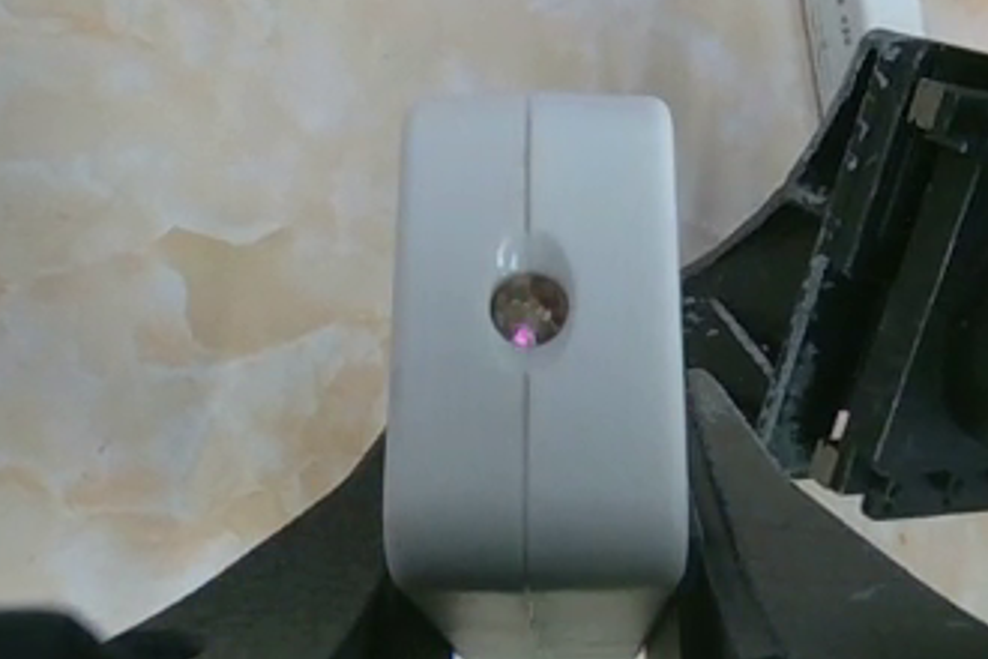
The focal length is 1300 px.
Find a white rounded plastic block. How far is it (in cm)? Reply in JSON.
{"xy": [537, 489], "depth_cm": 9.0}
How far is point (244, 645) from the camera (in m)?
0.074
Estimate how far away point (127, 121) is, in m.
0.279
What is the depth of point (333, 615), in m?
0.079
